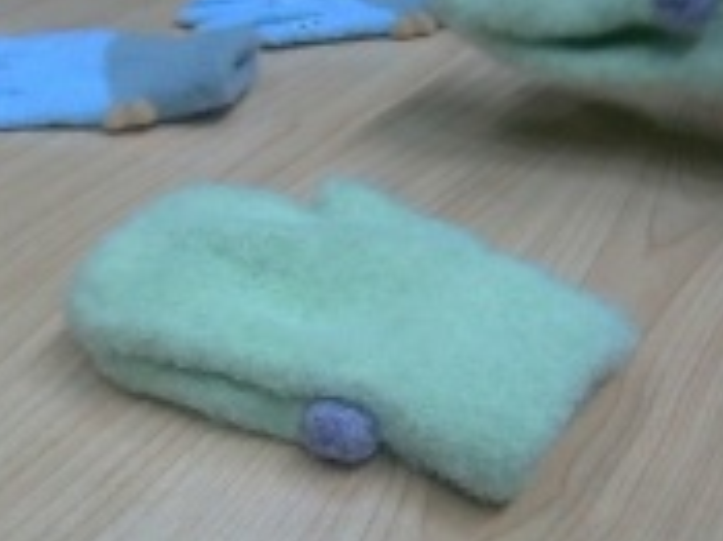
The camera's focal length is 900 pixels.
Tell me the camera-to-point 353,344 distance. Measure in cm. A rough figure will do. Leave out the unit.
18
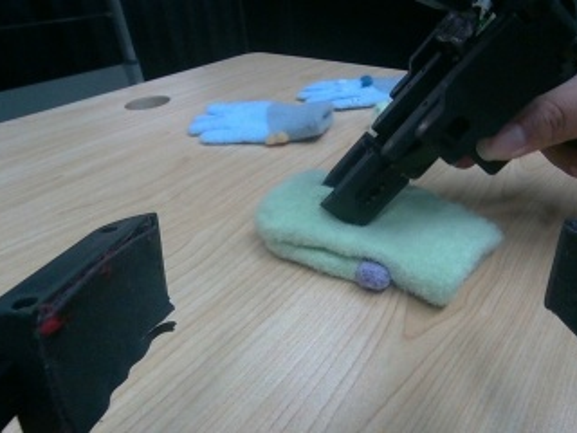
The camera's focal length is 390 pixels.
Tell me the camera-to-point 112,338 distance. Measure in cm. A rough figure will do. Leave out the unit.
7
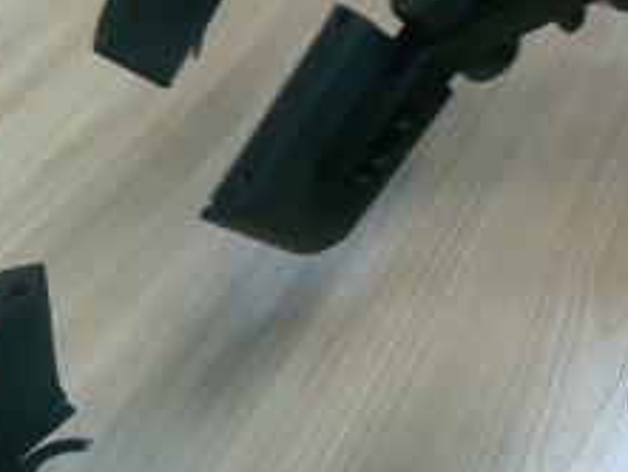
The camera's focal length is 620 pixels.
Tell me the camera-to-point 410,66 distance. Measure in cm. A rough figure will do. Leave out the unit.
10
